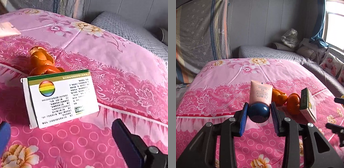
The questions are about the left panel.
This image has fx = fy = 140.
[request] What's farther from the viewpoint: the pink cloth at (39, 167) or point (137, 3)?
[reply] Point (137, 3).
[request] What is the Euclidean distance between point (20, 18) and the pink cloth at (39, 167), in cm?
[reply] About 49.9 centimetres.
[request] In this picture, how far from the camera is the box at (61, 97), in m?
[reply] About 0.176 metres.
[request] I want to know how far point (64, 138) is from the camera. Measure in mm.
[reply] About 171 millimetres.
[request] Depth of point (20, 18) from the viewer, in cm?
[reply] About 43.8 centimetres.
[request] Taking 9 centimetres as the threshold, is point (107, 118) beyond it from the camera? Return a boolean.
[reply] True
